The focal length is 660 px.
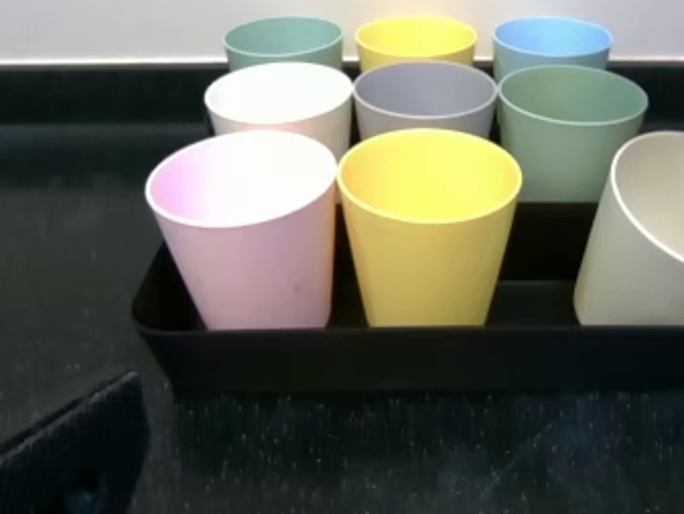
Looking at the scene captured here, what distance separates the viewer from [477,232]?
23.7 centimetres

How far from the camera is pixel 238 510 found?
25.0 cm

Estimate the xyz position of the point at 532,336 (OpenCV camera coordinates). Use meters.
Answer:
(0.076, 0.031, 0.256)

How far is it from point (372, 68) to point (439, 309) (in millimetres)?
202

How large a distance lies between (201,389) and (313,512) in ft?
0.256

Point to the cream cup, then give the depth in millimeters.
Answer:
(662, 261), 232 millimeters

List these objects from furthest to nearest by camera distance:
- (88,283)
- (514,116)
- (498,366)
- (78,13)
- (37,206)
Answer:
(78,13), (37,206), (88,283), (514,116), (498,366)

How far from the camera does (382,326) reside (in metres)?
0.284

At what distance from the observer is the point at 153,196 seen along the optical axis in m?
0.265

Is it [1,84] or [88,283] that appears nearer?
[88,283]

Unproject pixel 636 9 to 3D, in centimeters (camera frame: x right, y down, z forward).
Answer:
(20.7, -17.4, 43.1)

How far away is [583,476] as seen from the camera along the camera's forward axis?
0.804ft

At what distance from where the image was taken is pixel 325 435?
0.897ft

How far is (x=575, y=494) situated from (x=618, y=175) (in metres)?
0.127

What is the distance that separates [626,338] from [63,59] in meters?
0.451

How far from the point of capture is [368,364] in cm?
27.5

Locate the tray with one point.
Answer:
(400, 350)

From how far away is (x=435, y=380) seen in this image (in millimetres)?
279
